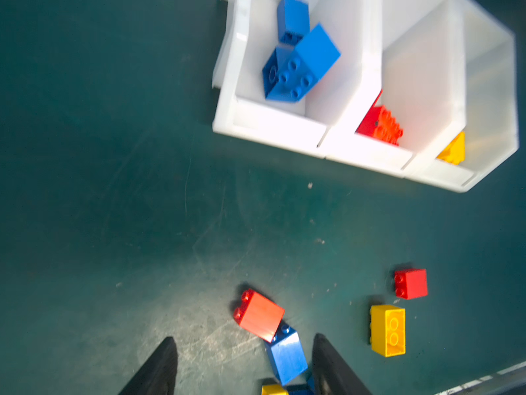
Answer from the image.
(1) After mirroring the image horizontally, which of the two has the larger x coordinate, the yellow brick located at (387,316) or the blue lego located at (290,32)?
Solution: the blue lego
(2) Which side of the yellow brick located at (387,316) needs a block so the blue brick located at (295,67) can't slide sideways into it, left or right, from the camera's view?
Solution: left
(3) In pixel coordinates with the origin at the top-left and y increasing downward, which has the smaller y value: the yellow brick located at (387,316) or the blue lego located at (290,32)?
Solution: the blue lego
